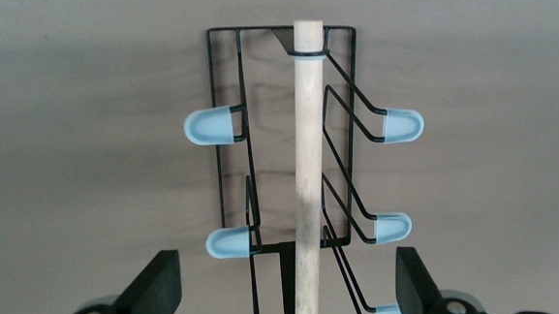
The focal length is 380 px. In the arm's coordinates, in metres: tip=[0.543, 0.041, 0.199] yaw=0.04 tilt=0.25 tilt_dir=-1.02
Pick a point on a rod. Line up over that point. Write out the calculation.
Rod: at (307, 170)
Spot straight below the gripper: (274, 117)
Gap right in the image ≈ 0.013 m
Gap up in the image ≈ 0.025 m, after correcting for the viewing angle (in raw pixels, the point is below the landing spot)
Image right, in the arm's axes = (cos(yaw), sin(yaw)) = (cos(0.04), sin(0.04)) = (0.999, 0.040)
Image up, in the arm's axes = (-sin(yaw), cos(yaw)) = (-0.040, 0.999)
Move = gap right × image right + gap up × image up = 0.013 × (0.999, 0.040) + 0.025 × (-0.040, 0.999) = (0.012, 0.025) m
Target = tip + move = (0.543, 0.041) + (0.012, 0.025) = (0.555, 0.066) m
Length of the move = √(0.012² + 0.025²) = 0.028 m
Already lined up (within 0.02 m)? 0.028 ≥ 0.02, so no
